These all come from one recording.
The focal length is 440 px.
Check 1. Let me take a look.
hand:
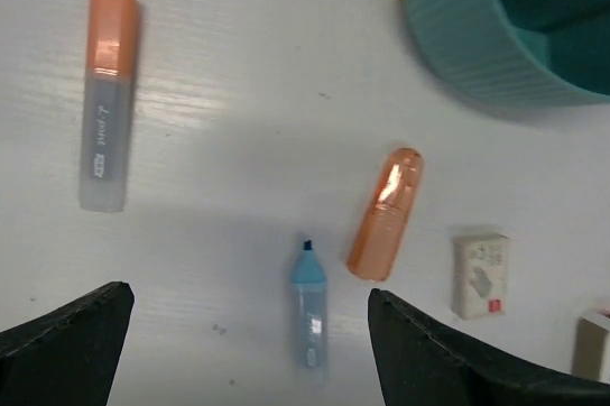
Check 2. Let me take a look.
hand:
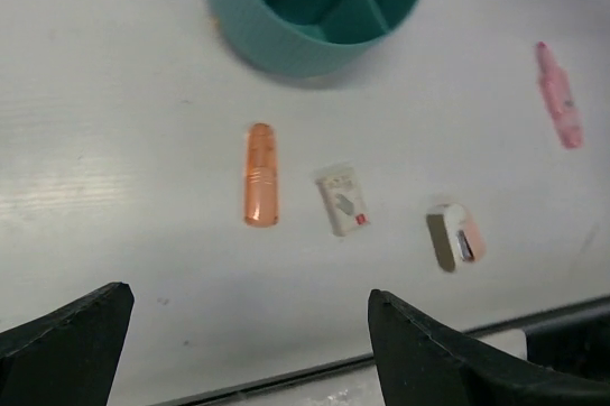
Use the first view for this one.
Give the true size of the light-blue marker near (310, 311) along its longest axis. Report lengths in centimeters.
8.7 centimetres.
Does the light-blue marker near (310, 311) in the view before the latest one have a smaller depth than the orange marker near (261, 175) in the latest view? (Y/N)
Y.
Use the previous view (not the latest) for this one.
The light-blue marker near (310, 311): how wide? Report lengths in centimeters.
2.1 centimetres.
